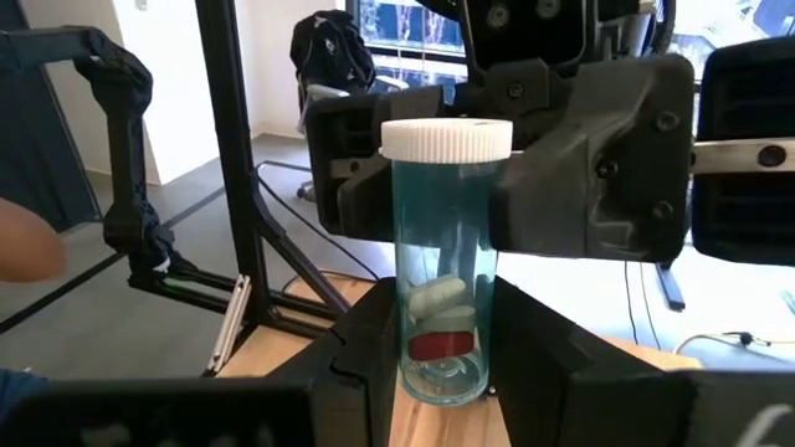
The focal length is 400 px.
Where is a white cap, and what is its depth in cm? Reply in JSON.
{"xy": [429, 140], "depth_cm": 7.8}
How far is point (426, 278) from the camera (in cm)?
8.8
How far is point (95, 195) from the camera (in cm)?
254.3
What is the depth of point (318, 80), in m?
2.660
